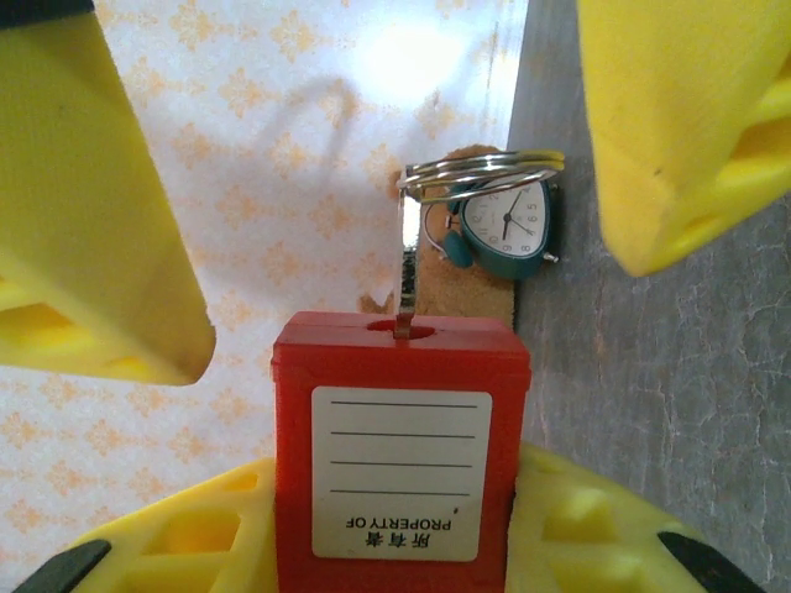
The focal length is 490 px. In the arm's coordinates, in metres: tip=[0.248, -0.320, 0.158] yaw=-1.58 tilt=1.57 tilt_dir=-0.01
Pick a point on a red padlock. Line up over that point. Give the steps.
Red padlock: at (399, 457)
Where the gripper would land: right of the picture
Error right in the picture ≈ 0.019 m (as if seen from straight overhead; perspective puts the point's pixel left of the landing spot)
Error up in the picture ≈ -0.014 m
Picture right, in the arm's axes = (cos(yaw), sin(yaw)) = (cos(-1.58), sin(-1.58)) = (-0.009, -1.000)
Picture up, in the arm's axes = (-sin(yaw), cos(yaw)) = (1.000, -0.009)
Move = error right × picture right + error up × picture up = 0.019 × (-0.009, -1.000) + (-0.014) × (1.000, -0.009) = (-0.014, -0.019) m
New position = tip + move = (0.248, -0.320) + (-0.014, -0.019) = (0.234, -0.339) m
Distance to move = √((-0.014)² + (-0.019)²) = 0.024 m
Lined up to begin with (within 0.02 m)? 0.024 ≥ 0.02, so no
